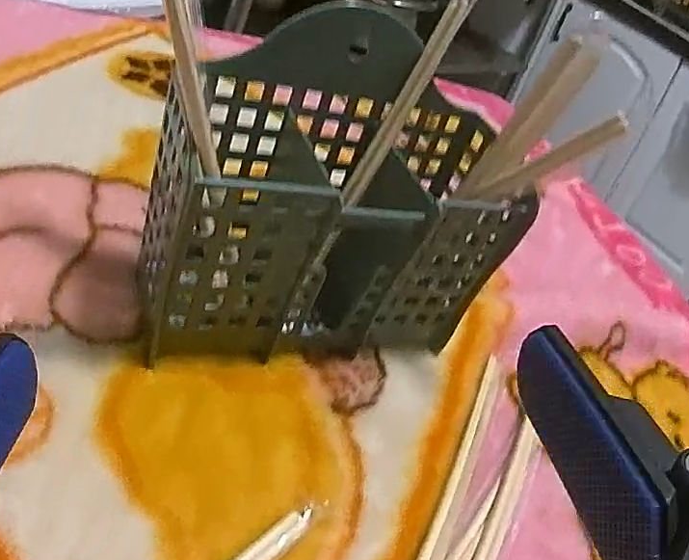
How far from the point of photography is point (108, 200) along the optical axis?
336mm

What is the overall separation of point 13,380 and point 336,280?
0.641 ft

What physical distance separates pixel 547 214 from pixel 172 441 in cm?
42.2

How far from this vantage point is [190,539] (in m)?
0.213

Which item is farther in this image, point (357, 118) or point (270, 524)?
point (357, 118)

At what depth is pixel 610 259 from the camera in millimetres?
527

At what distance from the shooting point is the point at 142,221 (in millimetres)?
334

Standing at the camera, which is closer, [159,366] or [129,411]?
[129,411]

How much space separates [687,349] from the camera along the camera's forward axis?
1.474ft

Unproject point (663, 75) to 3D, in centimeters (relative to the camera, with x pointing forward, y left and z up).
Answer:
(144.1, -92.4, 52.9)

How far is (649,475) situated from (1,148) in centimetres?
38.0

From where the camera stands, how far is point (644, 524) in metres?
0.074

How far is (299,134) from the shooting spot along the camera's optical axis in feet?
0.877

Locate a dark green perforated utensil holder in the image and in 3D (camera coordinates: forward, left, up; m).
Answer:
(318, 232), at (0.244, 0.011, 0.019)

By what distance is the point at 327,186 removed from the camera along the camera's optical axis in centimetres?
24.1

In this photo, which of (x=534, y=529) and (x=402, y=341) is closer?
(x=534, y=529)

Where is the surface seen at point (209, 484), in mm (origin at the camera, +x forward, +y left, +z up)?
(234, 53, -87)
